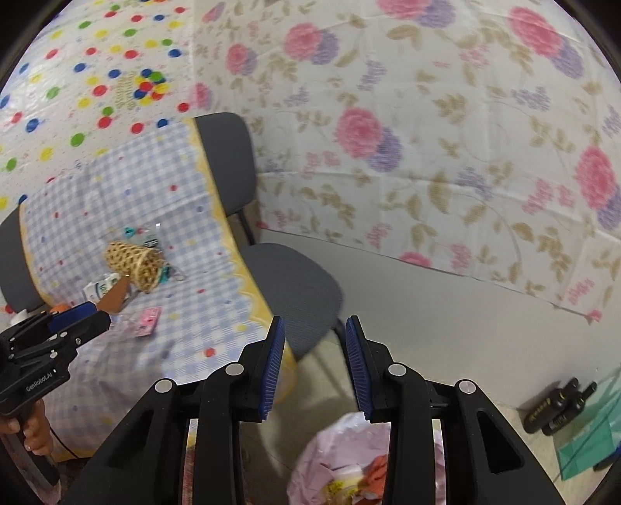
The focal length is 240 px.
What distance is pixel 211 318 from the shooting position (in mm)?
332

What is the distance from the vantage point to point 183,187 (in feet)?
1.556

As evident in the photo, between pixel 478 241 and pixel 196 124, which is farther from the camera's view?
pixel 196 124

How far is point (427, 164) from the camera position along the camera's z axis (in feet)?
1.242

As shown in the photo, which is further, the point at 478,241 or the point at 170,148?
the point at 170,148

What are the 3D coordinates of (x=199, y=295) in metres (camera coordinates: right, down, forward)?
(-0.203, 0.055, 0.392)

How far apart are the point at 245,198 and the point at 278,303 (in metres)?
0.319

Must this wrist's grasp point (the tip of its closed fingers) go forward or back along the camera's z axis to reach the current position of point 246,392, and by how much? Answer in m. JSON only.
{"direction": "back", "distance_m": 0.060}

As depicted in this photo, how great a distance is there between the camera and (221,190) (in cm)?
51.4

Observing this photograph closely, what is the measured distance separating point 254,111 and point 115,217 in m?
0.458

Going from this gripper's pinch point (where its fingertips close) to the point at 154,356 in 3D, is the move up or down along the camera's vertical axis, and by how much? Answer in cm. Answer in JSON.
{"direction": "down", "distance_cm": 9.1}

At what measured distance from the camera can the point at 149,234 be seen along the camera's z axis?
1.503 ft

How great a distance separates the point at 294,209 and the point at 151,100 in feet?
2.131

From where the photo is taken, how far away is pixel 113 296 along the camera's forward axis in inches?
13.61

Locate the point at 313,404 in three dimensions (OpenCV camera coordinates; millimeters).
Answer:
(1, 428, 645)

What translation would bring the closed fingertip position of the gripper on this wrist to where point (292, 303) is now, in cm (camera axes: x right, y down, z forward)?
(-3.0, 1.9, 21.3)

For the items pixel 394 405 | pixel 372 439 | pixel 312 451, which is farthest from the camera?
pixel 372 439

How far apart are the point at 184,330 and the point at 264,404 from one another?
0.304 m

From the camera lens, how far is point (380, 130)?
400mm

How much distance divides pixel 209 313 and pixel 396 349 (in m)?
0.546

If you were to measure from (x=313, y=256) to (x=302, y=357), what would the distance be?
0.431 metres

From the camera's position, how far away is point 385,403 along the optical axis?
6.5 cm

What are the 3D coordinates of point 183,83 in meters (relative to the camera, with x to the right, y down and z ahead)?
(-0.473, -0.657, 0.583)

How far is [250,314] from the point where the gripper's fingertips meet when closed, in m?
0.223

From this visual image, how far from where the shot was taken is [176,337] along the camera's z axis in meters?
0.297

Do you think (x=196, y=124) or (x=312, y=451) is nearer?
(x=312, y=451)

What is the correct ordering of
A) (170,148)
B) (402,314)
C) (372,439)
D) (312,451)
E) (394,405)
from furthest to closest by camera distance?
(402,314)
(170,148)
(372,439)
(312,451)
(394,405)
